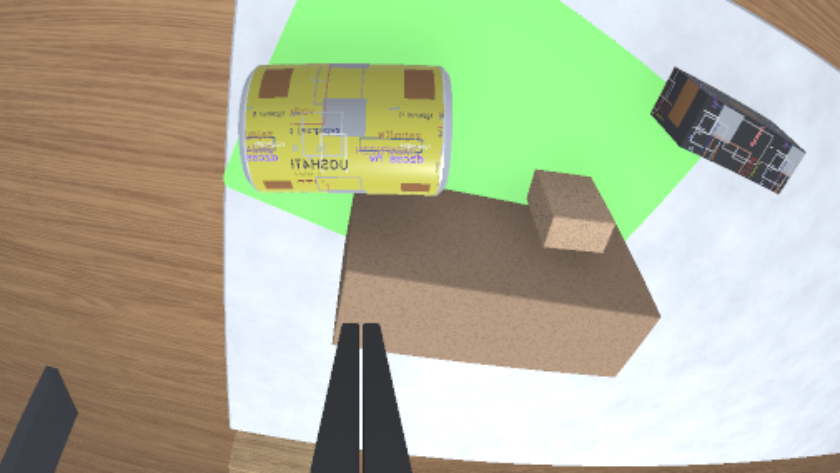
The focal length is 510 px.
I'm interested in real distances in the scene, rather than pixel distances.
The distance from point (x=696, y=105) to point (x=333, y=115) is 21.2 cm.
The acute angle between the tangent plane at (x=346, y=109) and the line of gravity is 48°.
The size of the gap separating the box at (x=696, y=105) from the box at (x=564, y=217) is 6.3 cm.
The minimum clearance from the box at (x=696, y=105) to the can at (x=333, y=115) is 14.4 cm.
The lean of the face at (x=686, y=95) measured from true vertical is 0°.
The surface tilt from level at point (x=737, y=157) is 0°.
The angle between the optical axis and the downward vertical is 38°.
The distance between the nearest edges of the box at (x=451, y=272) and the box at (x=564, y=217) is 0.5 cm.
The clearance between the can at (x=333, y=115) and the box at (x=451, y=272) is 1.5 cm.
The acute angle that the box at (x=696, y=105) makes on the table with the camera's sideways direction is 18°.
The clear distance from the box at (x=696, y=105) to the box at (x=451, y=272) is 9.1 cm.
